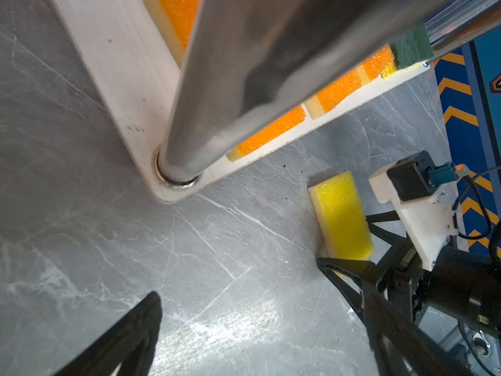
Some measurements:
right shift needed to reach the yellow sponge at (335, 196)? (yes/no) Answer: yes
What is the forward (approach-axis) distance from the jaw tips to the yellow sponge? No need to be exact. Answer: approximately 18 cm
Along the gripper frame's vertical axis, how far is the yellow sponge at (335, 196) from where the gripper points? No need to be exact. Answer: 5 cm down
